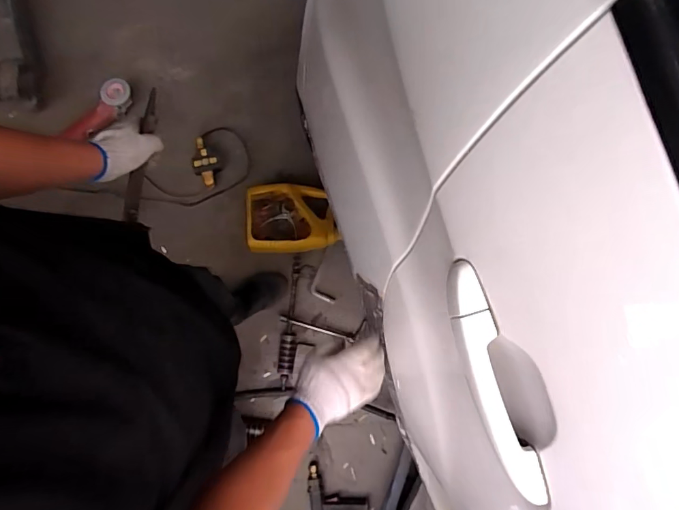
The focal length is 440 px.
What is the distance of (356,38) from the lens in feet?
1.825

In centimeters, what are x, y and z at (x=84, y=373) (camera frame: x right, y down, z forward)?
(-16.1, 7.5, 28.0)

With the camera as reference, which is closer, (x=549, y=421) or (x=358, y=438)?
(x=549, y=421)

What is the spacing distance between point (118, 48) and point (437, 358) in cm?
186.4

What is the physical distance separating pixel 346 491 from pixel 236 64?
1474 mm

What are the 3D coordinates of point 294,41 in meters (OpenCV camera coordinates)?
(-0.160, -0.765, 1.587)

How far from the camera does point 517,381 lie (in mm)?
381

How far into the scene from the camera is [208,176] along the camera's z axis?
4.756ft

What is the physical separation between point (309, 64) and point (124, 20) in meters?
1.499

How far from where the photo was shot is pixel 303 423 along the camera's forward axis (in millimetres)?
537

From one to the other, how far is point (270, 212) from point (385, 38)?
0.974m

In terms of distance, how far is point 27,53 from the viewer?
1467 millimetres

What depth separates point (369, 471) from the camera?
1.292 m

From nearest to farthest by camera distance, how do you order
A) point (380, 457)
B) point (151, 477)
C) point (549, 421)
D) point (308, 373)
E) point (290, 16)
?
point (151, 477)
point (549, 421)
point (308, 373)
point (380, 457)
point (290, 16)

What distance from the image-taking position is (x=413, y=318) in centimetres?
66.3

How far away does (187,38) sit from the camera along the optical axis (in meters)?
1.791

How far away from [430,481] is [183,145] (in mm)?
1249

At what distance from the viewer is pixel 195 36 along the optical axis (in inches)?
69.93

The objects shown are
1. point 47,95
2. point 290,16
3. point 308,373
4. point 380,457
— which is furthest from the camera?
point 290,16

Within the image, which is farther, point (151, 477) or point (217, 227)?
point (217, 227)

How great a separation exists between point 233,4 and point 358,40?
142.1 centimetres

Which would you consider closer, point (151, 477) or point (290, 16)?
point (151, 477)

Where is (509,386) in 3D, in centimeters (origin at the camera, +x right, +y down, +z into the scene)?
(14.9, 11.5, 38.7)
